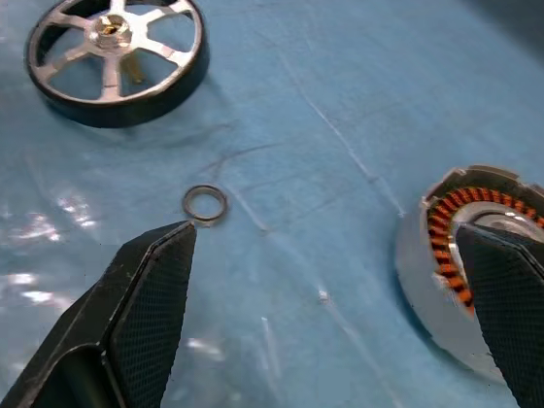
What is the depth value of point [84, 212], in centimetres? Digits only. Answer: 15.6
Kindly provide the distance between point [196, 38] and point [257, 37]. I need it in centimetres. Digits only. Answer: 9.0
From where this photo was taken, how far away is point [356, 44], in centimetres? Digits only. Answer: 28.2
Tell me how far it is between point [356, 44] and point [138, 267]. I need it in centimetres. Digits only. Answer: 26.2
